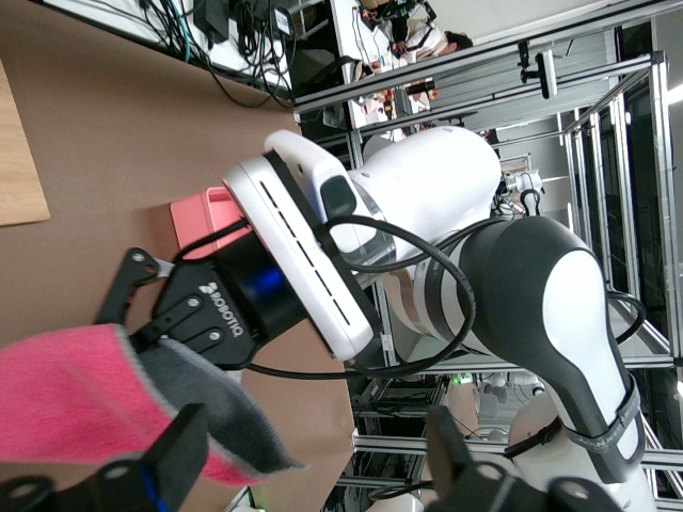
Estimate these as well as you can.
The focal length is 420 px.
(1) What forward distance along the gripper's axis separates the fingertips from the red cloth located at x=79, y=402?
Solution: about 0.045 m
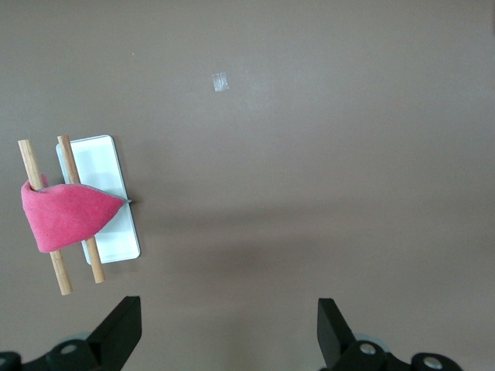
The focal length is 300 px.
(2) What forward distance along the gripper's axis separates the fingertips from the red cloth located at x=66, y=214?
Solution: about 0.281 m
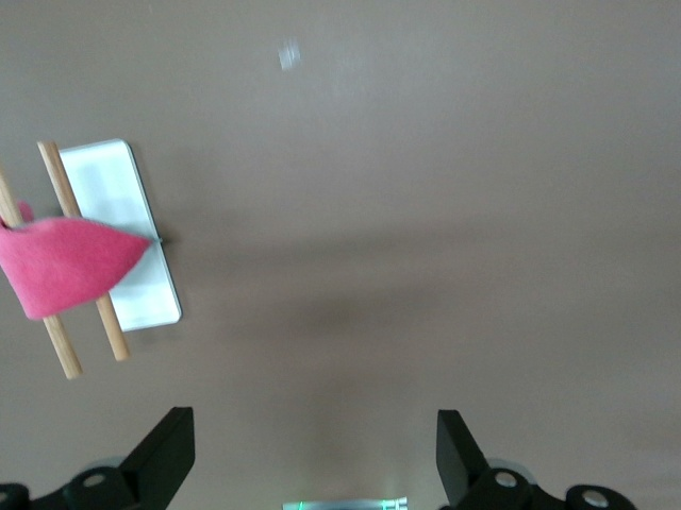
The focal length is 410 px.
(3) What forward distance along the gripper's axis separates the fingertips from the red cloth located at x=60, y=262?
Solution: about 0.248 m
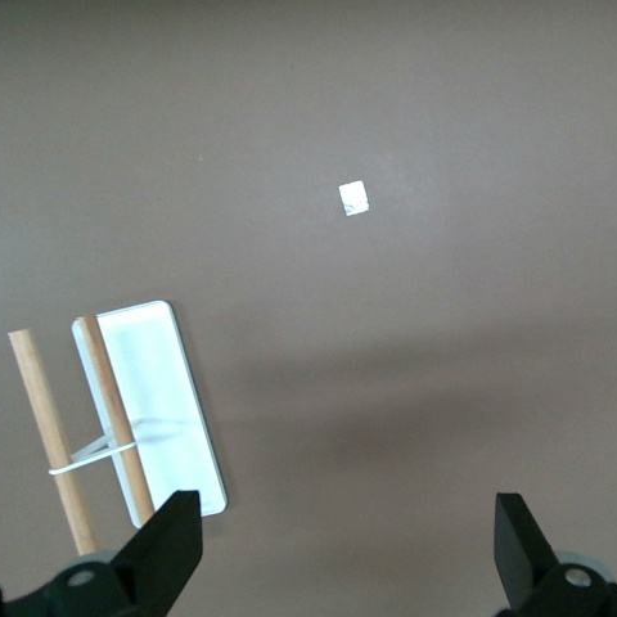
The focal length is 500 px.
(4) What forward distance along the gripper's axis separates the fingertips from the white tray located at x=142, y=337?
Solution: about 0.367 m
